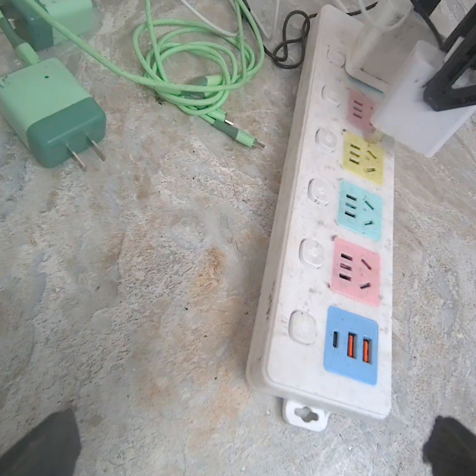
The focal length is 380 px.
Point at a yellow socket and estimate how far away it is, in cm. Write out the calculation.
Pixel: (363, 157)
Edges: (343, 149), (384, 168)
Span in pixels = sqrt((384 - 343)^2 + (168 - 149)^2) = 45 px
Actual span ≈ 3.4 cm
Distance = focal length * actual span / span in pixels = 380 * 3.4 / 45 = 28.7 cm
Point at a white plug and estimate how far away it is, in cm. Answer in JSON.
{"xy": [410, 119], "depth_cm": 25.0}
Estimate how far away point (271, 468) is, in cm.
20.1
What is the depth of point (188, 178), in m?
0.252
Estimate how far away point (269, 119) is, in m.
0.300
